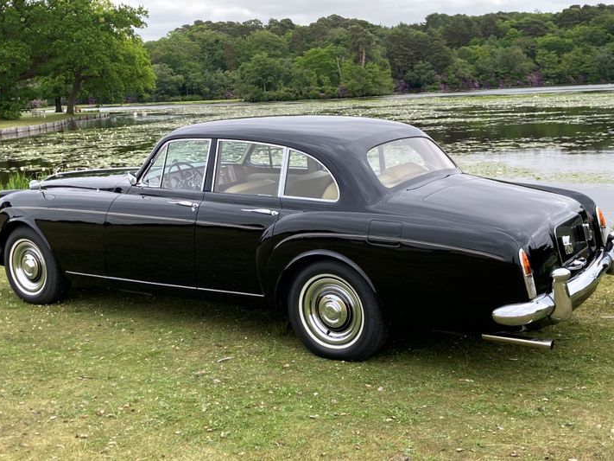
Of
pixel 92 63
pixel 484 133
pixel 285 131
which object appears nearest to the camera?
pixel 285 131

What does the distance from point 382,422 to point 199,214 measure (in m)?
2.12

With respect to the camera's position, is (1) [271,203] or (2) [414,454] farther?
(1) [271,203]

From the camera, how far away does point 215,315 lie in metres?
5.69

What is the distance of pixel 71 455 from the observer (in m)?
3.41

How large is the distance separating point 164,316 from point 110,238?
80cm

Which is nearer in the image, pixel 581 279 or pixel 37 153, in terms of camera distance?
pixel 581 279

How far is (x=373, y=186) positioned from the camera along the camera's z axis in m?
4.45

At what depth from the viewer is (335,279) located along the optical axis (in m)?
4.42

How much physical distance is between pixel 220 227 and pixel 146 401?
1.38 meters

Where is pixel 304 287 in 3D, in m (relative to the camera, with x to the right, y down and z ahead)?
(-0.02, 0.38, 4.54)

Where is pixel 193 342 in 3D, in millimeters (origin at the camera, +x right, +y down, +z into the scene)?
(-840, 821, 5047)

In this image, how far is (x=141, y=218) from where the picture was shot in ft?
17.2

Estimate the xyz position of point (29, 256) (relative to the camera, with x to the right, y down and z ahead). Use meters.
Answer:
(-2.43, 0.23, 6.02)

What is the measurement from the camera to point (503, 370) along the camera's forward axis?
4.31 metres

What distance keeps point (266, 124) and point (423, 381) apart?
222cm

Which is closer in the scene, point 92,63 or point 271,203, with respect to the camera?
point 271,203

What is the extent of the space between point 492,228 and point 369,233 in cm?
74

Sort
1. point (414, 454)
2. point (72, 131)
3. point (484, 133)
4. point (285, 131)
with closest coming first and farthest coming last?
1. point (414, 454)
2. point (285, 131)
3. point (484, 133)
4. point (72, 131)

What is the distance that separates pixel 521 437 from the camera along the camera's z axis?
11.1 ft

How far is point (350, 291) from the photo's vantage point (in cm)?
438

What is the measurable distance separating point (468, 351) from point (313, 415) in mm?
1429

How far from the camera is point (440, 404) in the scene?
3829 mm
